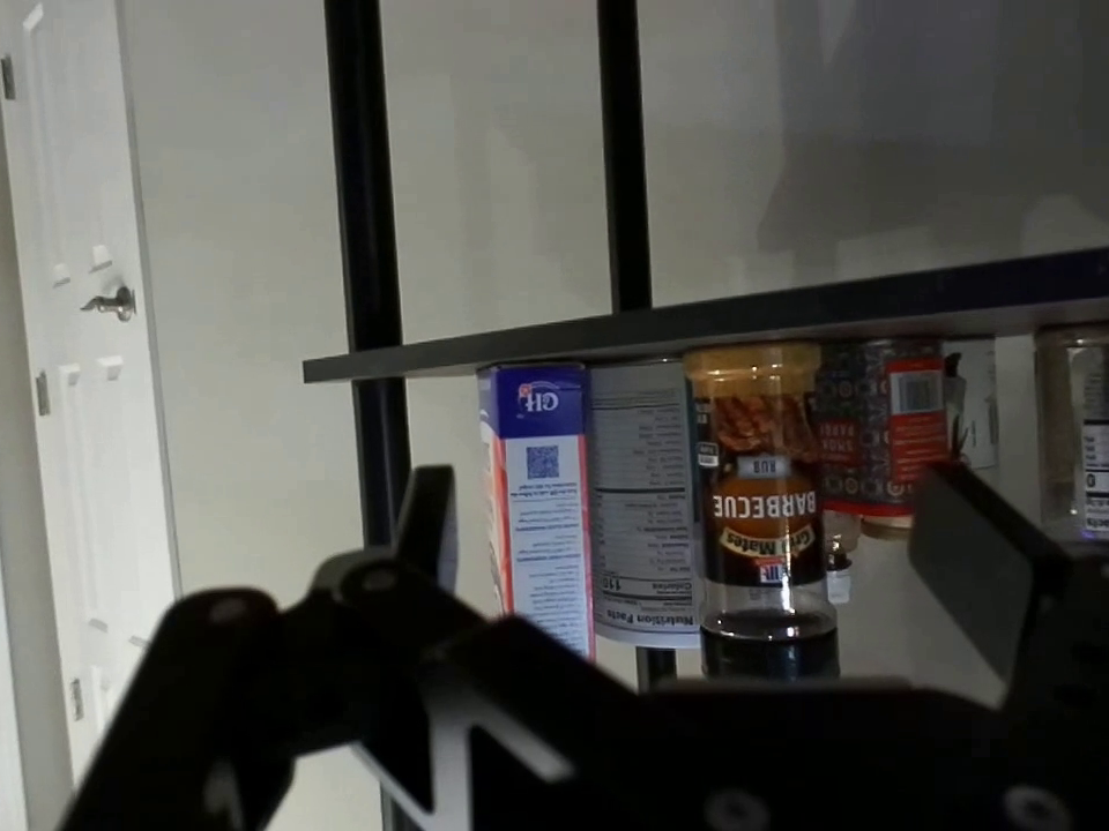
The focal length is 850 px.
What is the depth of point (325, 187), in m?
1.192
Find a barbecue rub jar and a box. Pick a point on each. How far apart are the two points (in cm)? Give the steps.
Barbecue rub jar: at (766, 613), depth ≈ 33.9 cm
Box: at (535, 402), depth ≈ 36.4 cm
Gap in the image plane ≈ 12.5 cm
Depth gap = 36.4 - 33.9 = 2.5 cm
Distance = sqrt(gap in the image plane^2 + depth gap^2) = sqrt(12.5^2 + 2.5^2) = 12.7 cm
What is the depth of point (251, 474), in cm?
140.0
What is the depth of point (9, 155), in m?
2.003
